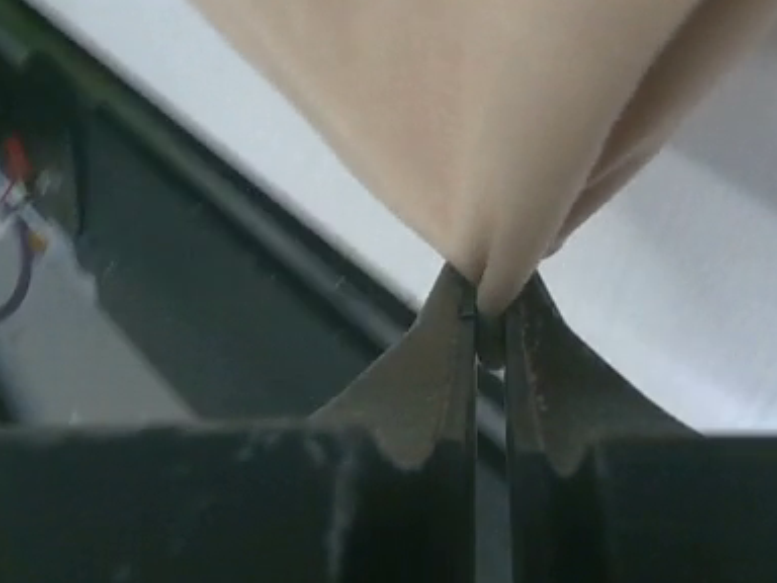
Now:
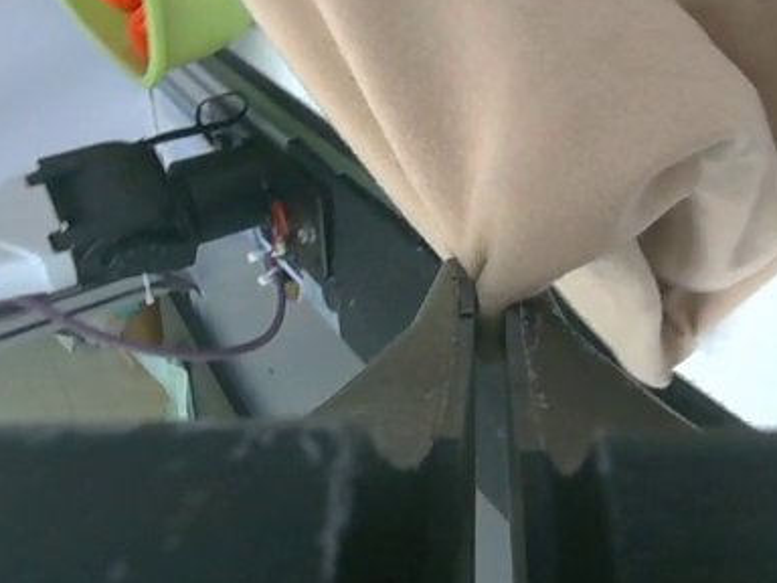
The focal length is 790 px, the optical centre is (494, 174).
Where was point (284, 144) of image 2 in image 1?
[20, 60]
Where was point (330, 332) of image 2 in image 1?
[85, 299]
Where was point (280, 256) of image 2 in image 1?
[18, 204]
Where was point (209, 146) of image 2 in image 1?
out of view
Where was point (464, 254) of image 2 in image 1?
moved
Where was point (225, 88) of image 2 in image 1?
out of view
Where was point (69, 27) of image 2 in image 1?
out of view
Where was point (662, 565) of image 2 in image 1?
on the gripper
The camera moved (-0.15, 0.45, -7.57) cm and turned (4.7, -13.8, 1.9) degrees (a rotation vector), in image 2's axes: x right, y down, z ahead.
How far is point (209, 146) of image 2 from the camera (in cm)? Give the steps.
Match in image 1: out of view, so can't triangulate
Depth ≈ 62.1 cm
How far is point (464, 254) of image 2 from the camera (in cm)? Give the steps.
Match in image 1: it moved, so can't triangulate
Depth ≈ 14.1 cm
